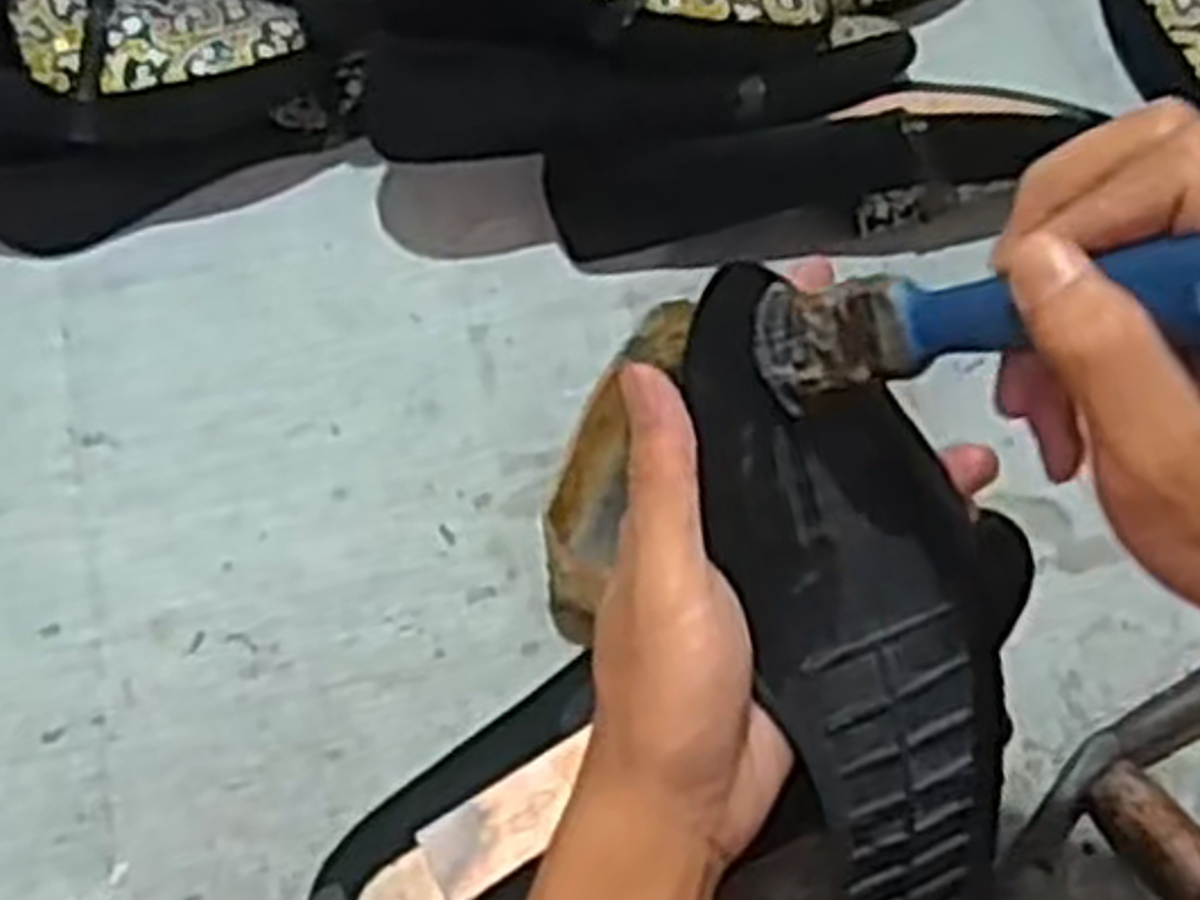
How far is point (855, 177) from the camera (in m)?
0.700
